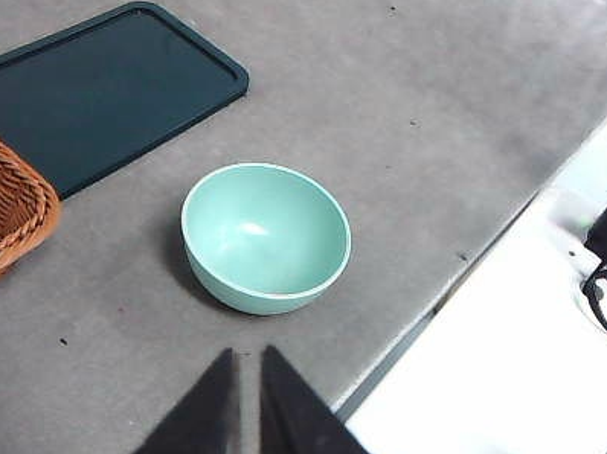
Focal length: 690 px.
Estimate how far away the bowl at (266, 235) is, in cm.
52.8
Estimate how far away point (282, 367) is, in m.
0.111
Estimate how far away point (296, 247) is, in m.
0.526
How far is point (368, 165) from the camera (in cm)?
62.3
